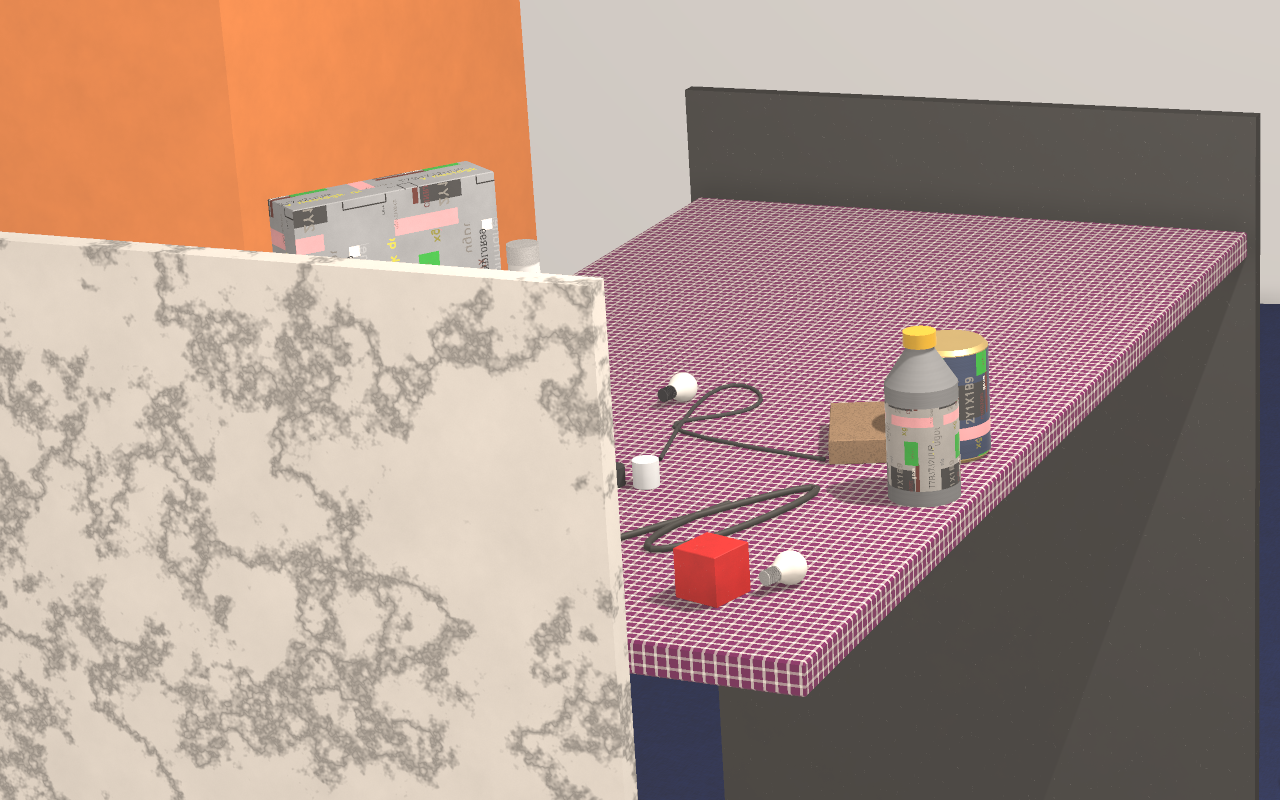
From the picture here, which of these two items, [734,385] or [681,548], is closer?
[681,548]

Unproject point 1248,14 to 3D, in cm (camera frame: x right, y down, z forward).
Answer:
(116.1, -73.6, 604.0)

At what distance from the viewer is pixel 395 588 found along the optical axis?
223.7cm

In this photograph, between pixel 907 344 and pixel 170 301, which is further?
pixel 907 344

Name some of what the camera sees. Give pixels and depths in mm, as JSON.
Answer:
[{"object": "cap", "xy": [646, 472], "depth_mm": 2914}, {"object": "block", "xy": [712, 569], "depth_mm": 2625}]

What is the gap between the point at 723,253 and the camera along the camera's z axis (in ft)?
12.023

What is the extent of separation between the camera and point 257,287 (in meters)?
2.208

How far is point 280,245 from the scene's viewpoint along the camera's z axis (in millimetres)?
2857

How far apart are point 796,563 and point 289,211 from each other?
563mm

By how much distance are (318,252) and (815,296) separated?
0.800 metres

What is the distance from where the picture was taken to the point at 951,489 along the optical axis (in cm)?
283.6

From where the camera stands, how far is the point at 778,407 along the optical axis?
3.123 meters

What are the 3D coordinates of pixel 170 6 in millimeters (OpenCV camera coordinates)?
(-541, -453, 3645)

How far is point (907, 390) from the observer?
2802 mm

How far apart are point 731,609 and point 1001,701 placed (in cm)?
138.4

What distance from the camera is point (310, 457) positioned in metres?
2.234

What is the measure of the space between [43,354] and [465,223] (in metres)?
0.669

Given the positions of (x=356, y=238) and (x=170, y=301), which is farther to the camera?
(x=356, y=238)
